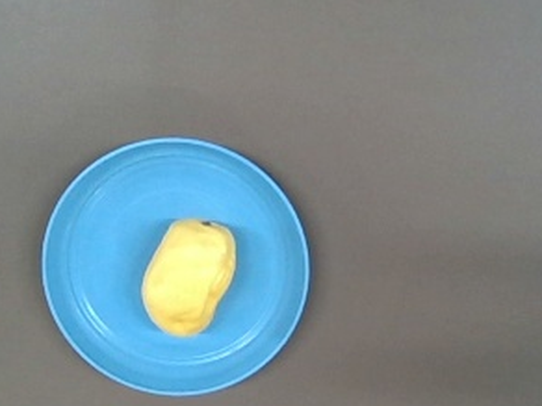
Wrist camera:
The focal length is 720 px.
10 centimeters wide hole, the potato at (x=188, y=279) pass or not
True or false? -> true
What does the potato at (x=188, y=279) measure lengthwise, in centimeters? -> 8.7 centimeters
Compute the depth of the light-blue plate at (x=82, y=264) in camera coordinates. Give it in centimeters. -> 54.8 centimeters
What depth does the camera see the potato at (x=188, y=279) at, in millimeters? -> 509 millimeters
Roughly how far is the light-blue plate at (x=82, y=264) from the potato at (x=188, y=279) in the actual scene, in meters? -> 0.094 meters
